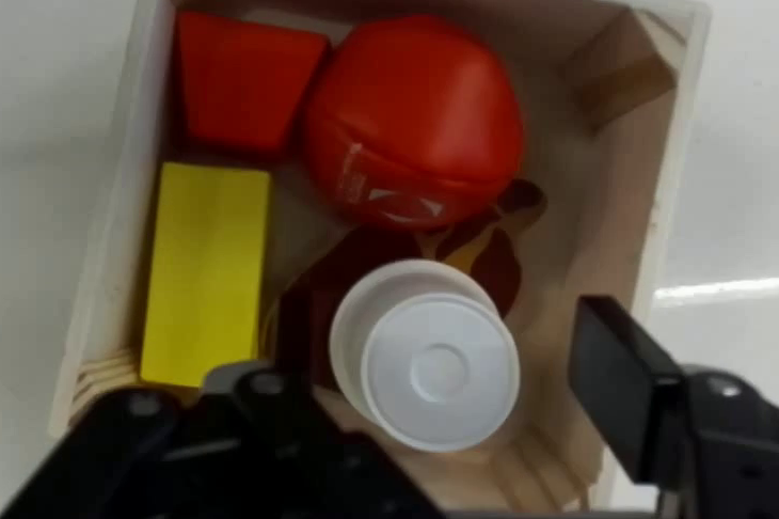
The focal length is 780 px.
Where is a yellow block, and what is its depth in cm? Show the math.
Position in the image: (208, 276)
Opposite edges: (196, 386), (215, 166)
Size in the image = sqrt((215 - 196)^2 + (386 - 166)^2) = 221 px
Real size: about 6.0 cm
Depth = focal length * real size / size in the image = 780 * 6.0 / 221 = 21.2 cm
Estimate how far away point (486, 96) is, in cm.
19.3
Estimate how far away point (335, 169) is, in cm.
20.4
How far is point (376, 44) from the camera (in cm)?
19.7
